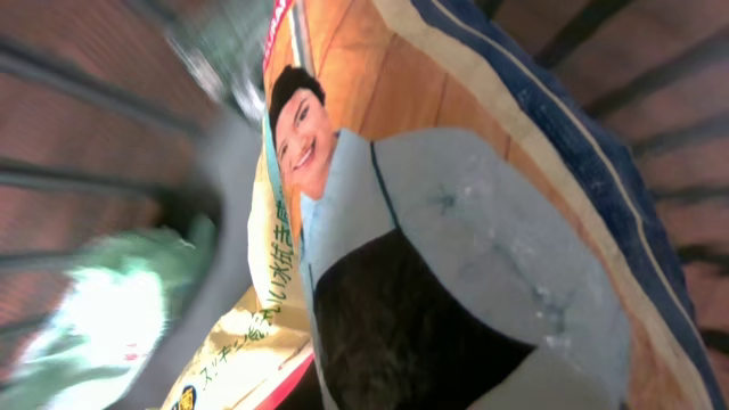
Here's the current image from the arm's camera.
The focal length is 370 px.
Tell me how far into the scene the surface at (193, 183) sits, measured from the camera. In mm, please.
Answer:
209 millimeters.
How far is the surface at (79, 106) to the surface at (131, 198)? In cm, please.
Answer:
5.8 centimeters.
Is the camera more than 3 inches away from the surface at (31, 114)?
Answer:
Yes.
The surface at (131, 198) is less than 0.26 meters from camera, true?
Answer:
Yes.
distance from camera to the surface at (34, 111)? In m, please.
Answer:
0.117 meters.
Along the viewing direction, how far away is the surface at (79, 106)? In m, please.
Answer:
0.130 meters.
